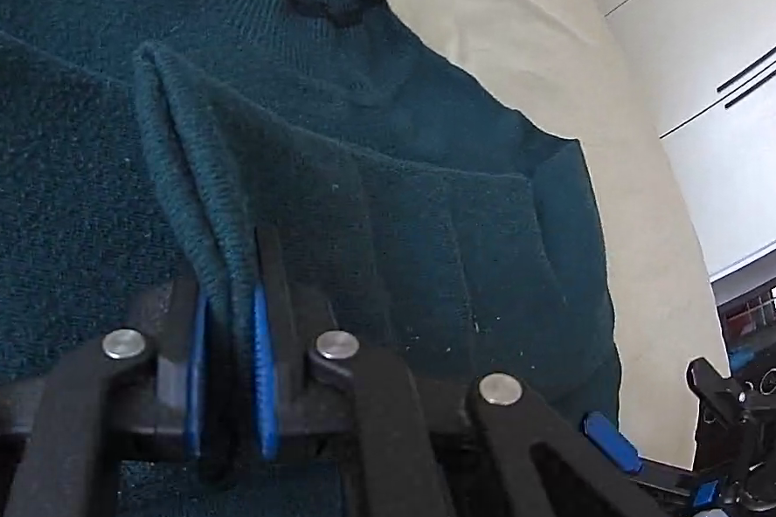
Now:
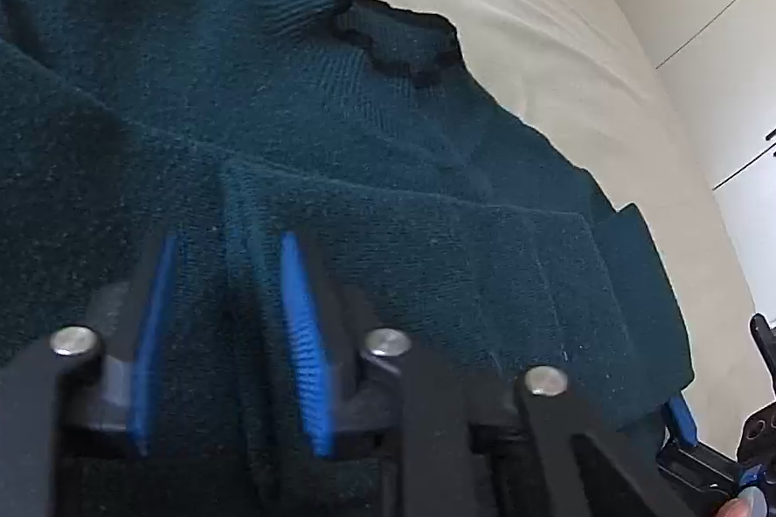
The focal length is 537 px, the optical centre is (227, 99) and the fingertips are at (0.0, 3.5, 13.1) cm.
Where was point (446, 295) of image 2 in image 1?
[344, 247]
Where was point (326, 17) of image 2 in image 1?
out of view
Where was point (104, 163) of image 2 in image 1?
[20, 95]
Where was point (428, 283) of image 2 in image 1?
[328, 231]
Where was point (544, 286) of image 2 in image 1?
[454, 251]
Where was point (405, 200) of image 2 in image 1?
[307, 141]
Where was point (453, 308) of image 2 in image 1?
[350, 262]
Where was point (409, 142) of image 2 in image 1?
[325, 80]
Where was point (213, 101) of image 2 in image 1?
[125, 42]
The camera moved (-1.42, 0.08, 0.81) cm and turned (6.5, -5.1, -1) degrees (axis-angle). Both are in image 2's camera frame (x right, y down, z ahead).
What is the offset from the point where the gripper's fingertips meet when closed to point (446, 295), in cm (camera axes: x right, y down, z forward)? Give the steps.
In image 1: (344, 247)
Lens distortion: too large to triangulate
Depth ≈ 16.4 cm
Right of the camera ≈ 7.5 cm
Down from the camera ≈ 6.7 cm
From the fingertips = (right, down, depth) − fingertips = (7.5, 6.7, 16.4) − (0.0, 3.5, 13.1) = (7.5, 3.2, 3.3) cm
Would the fingertips close on that exact spot? no
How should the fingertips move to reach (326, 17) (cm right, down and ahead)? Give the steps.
In image 1: out of view, so can't triangulate
Depth ≈ 22.4 cm
Right of the camera = (x − centre x) × depth ÷ focal length = (326 − 227) × 22.4 ÷ 537 = 4.1 cm
Down from the camera = (y − centre y) × depth ÷ focal length = (17 − 99) × 22.4 ÷ 537 = -3.4 cm
From the fingertips = (right, down, depth) − fingertips = (4.1, -3.4, 22.4) − (0.0, 3.5, 13.1) = (4.1, -6.9, 9.3) cm
Would the fingertips close on that exact spot? no
